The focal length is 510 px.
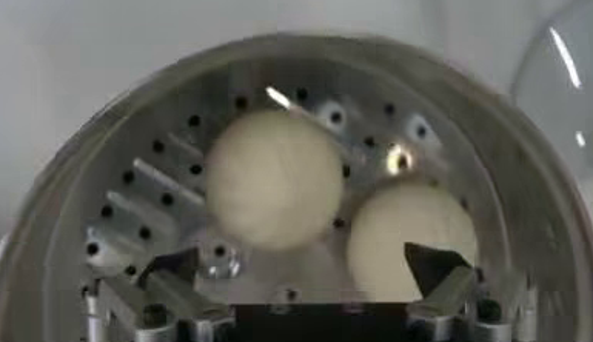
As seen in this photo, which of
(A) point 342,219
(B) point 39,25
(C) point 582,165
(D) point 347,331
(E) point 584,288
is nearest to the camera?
(D) point 347,331

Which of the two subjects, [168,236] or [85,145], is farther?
[168,236]

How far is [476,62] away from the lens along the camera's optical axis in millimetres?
472

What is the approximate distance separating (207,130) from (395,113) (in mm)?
111

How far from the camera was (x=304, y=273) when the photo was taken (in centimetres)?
30.8

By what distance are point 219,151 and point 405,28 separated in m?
0.264

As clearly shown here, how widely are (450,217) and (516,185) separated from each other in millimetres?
43

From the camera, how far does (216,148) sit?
27.0 cm

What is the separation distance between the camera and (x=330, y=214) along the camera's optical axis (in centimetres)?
27.3

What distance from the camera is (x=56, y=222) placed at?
0.873 ft

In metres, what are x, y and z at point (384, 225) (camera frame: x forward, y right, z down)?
(0.286, 0.048, 0.030)

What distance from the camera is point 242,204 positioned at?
0.833 ft

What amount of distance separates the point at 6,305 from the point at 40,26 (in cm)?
26.0

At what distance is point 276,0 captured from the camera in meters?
0.429

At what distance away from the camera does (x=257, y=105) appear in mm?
287

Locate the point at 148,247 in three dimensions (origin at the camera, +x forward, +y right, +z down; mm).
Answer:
(288, -84, 43)

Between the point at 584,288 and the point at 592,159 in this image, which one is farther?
the point at 592,159

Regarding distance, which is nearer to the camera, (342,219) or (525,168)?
(525,168)

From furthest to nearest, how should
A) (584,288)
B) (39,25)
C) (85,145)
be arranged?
1. (39,25)
2. (584,288)
3. (85,145)

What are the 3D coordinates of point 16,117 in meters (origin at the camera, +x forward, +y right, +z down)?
(0.401, -0.228, -0.043)

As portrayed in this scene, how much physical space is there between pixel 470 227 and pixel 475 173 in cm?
4.1

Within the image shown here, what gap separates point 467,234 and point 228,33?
25.5 centimetres

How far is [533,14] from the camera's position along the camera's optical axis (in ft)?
1.567
